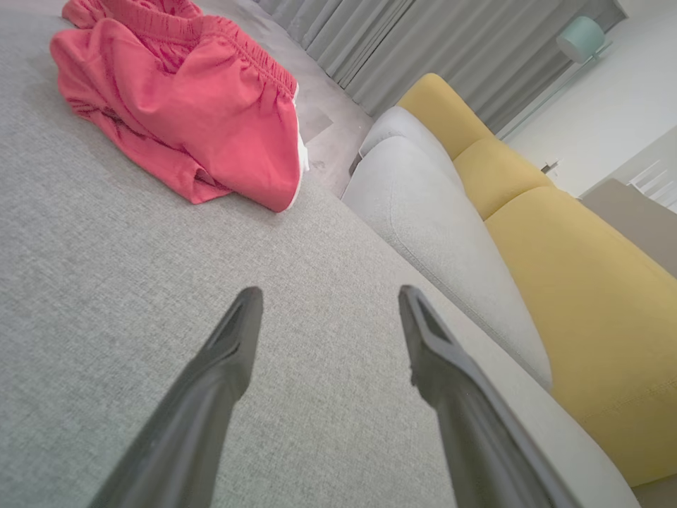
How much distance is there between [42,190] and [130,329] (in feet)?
0.28

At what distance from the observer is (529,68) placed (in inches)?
126.36

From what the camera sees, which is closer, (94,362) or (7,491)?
(7,491)

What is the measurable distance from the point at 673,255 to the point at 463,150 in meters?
1.75

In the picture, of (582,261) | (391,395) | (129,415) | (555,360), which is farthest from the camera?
(582,261)

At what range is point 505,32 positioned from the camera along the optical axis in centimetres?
311.0

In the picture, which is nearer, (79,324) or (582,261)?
(79,324)

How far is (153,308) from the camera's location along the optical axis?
0.544 ft

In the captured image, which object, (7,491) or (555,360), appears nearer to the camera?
(7,491)

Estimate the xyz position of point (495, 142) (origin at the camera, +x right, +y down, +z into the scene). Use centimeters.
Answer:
(107.5, -76.5, 240.2)

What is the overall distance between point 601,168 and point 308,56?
2644 mm

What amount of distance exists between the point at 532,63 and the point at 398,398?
12.720 ft

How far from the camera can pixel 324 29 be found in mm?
3303

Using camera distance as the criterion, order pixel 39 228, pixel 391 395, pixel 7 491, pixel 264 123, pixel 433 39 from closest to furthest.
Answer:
pixel 7 491, pixel 39 228, pixel 391 395, pixel 264 123, pixel 433 39

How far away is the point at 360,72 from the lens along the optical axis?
3.42 metres

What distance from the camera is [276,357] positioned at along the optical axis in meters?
0.20

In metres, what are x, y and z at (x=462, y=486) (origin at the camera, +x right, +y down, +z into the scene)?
(0.024, 0.045, 0.063)

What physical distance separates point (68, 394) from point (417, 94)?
2.90 metres

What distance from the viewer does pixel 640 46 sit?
7.815 ft

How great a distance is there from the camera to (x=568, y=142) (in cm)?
225.2

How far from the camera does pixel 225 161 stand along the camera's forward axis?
244mm

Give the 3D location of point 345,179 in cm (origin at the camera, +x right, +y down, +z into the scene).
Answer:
(3.8, -36.8, 173.0)

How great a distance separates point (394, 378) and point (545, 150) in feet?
8.82
